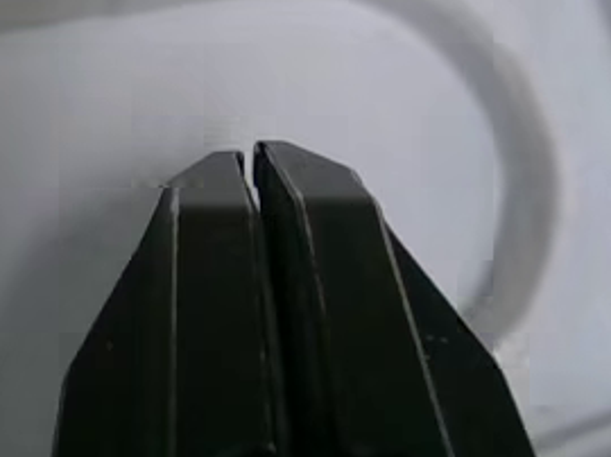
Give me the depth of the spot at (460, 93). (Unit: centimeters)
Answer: 12.6 cm
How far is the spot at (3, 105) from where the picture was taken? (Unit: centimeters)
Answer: 10.2 cm
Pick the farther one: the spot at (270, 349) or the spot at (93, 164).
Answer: The spot at (93, 164)
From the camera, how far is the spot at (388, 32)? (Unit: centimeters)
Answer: 12.3 cm
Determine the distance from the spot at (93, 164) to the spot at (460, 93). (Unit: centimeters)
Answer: 5.2 cm
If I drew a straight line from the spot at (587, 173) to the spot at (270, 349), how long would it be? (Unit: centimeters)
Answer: 7.8 cm
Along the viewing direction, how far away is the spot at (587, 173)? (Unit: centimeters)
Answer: 13.0 cm
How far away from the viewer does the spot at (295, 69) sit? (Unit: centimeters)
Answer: 11.7 cm
